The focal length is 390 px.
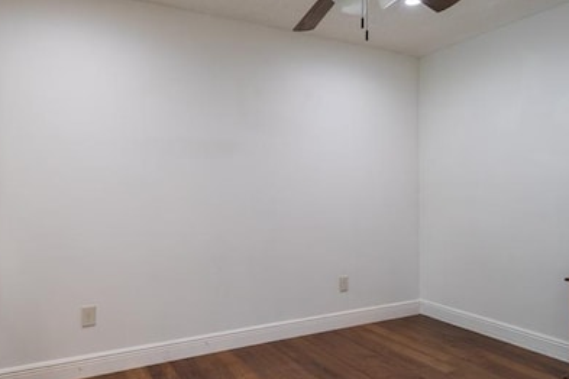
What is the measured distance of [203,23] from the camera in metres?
2.85

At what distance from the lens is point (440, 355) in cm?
302

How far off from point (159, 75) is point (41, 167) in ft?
3.27

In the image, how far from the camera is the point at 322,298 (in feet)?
11.2

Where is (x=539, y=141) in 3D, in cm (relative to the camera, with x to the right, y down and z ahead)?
(186, -36, 321)

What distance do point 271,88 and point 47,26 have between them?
164 centimetres

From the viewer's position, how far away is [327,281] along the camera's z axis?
346 centimetres

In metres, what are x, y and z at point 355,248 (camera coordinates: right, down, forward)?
(0.61, 0.52, 3.63)

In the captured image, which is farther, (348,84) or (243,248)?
(348,84)

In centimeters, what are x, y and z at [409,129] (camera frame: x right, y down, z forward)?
(117, -58, 400)

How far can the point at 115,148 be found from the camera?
2492mm

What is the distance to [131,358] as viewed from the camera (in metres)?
2.52

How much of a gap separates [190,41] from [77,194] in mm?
1351

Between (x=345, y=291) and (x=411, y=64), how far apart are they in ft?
7.47

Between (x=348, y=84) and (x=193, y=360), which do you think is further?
(x=348, y=84)

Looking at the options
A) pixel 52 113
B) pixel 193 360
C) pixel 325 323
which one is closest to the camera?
pixel 52 113

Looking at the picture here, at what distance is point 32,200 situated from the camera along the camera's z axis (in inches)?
87.5

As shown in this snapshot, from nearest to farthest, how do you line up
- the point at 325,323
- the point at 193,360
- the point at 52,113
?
the point at 52,113 → the point at 193,360 → the point at 325,323

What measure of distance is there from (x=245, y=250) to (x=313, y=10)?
175 centimetres

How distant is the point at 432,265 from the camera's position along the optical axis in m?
3.97

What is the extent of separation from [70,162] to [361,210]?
2460mm

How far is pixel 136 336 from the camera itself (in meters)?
2.56

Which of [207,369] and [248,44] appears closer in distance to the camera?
[207,369]
